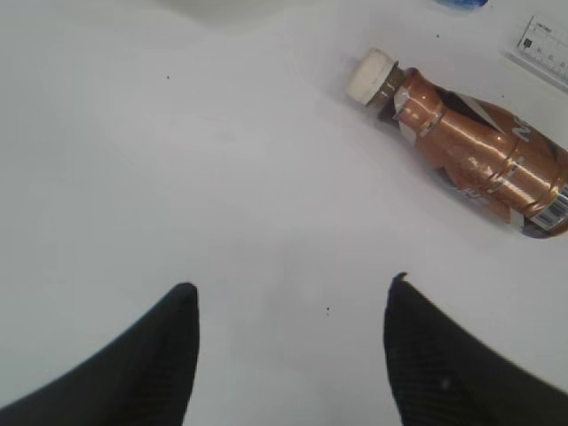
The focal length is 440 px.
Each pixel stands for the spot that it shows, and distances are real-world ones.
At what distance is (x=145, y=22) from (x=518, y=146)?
24.3cm

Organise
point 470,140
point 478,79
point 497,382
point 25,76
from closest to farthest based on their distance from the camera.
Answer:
point 497,382
point 470,140
point 25,76
point 478,79

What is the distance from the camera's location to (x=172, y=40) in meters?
0.287

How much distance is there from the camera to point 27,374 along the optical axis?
287 mm

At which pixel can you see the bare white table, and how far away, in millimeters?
(177, 177), 291 millimeters

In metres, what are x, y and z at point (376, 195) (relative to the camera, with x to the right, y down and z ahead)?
(0.065, -0.002, 0.306)

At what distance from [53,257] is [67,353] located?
64 millimetres

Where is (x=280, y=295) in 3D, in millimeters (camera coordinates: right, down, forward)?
(-2, 67, 301)

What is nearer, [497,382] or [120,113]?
[497,382]

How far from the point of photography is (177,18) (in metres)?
0.287

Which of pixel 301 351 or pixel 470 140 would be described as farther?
pixel 301 351

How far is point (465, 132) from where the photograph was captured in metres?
0.257

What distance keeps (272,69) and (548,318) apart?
10.56 inches

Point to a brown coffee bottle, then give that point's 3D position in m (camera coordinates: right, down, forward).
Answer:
(469, 151), at (0.109, -0.028, 0.258)

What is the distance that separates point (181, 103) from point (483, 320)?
261 millimetres

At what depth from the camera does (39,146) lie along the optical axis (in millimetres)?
281

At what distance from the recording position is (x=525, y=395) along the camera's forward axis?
69mm

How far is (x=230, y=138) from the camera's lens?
293mm

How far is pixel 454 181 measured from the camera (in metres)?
0.275
